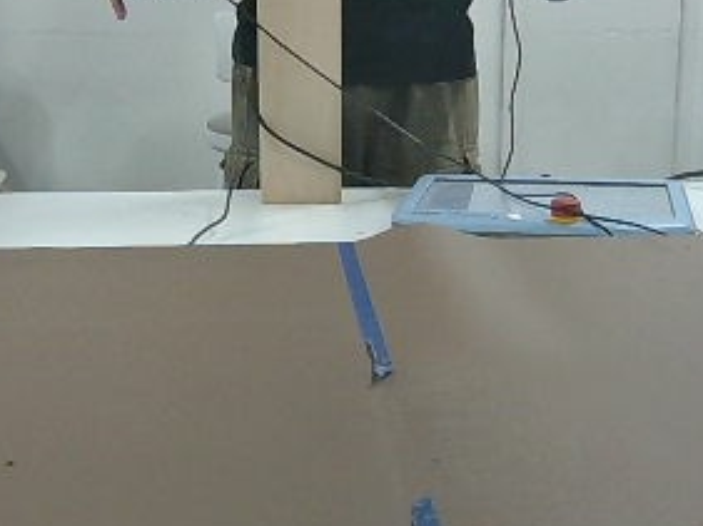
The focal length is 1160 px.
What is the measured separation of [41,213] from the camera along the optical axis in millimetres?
1307

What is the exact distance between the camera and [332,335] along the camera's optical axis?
0.57 meters

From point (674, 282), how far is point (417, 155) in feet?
3.60

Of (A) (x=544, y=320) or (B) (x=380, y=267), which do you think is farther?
(B) (x=380, y=267)

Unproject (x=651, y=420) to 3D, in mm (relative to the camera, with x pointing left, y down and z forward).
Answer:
(-120, 62, 465)

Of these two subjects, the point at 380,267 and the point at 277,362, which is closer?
the point at 277,362

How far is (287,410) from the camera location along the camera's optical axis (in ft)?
1.57

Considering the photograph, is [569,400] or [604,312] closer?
[569,400]

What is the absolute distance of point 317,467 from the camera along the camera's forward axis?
1.397 feet

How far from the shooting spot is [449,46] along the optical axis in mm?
1716

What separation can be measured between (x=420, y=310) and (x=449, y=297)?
0.03 metres

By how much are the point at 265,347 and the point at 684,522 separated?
229 mm

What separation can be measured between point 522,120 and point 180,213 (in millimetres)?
1544

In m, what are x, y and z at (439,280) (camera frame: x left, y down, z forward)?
(-0.050, 0.010, 0.659)

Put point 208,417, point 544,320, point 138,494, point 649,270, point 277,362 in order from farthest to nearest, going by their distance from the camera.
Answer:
point 649,270
point 544,320
point 277,362
point 208,417
point 138,494

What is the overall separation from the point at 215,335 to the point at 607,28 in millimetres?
2276

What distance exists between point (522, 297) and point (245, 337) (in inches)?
6.19

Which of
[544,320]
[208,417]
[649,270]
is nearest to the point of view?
[208,417]

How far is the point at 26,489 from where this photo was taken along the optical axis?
16.10 inches

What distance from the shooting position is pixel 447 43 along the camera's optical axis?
67.54 inches

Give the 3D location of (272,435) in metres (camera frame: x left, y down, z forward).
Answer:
(0.030, 0.066, 0.453)

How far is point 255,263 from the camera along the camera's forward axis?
69.6 cm

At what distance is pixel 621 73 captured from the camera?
269.8 cm
